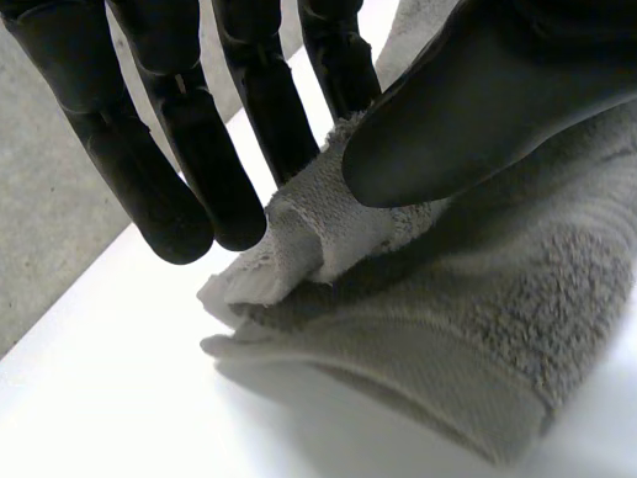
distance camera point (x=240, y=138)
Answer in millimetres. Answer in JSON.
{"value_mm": 566}

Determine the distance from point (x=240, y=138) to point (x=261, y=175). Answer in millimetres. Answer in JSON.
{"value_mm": 130}

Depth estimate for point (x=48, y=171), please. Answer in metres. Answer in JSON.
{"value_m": 0.533}

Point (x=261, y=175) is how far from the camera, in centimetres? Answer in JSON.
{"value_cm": 45.6}

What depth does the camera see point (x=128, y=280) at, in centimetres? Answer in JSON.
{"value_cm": 45.3}

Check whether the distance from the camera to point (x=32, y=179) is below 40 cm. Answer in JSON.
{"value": false}

